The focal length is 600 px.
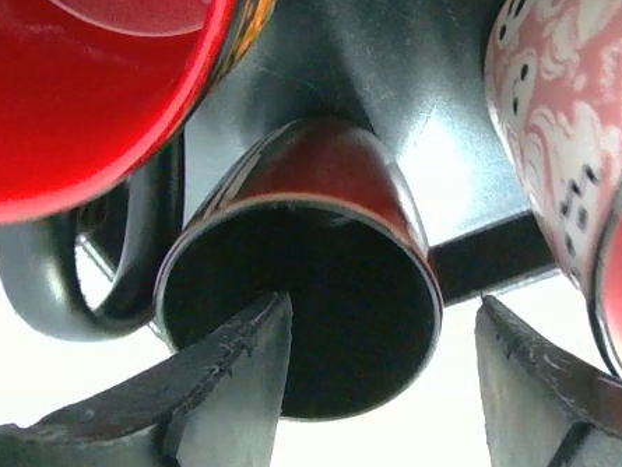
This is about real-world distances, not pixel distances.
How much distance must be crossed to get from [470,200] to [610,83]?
12.2 cm

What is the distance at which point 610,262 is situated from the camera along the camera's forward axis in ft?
0.308

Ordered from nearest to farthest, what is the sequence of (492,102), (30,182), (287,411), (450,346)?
(30,182) → (287,411) → (492,102) → (450,346)

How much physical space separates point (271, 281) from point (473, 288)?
75 millimetres

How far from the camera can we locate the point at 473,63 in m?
0.190

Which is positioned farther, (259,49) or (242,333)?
(259,49)

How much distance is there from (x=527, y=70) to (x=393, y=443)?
21.1 centimetres

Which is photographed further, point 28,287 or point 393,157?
point 393,157

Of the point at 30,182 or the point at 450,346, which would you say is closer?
the point at 30,182

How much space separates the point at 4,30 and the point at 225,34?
0.283 feet

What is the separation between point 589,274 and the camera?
0.302ft

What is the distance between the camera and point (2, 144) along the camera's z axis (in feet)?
0.409

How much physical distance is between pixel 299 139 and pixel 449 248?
0.084 m

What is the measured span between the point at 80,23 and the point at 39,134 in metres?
0.067

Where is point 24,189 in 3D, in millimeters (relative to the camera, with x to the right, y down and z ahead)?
(-49, -8, 112)

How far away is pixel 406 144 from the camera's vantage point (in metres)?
0.207

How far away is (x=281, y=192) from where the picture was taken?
0.126 meters

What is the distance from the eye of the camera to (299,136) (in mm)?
171

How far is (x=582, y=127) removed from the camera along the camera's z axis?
9.7 centimetres

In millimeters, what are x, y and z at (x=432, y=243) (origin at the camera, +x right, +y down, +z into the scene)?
(47, 4, 226)

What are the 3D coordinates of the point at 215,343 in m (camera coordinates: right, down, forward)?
(-0.016, 0.019, 0.108)

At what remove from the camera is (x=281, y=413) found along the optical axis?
0.153 metres

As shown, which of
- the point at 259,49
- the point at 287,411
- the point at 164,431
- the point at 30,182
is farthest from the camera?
the point at 259,49
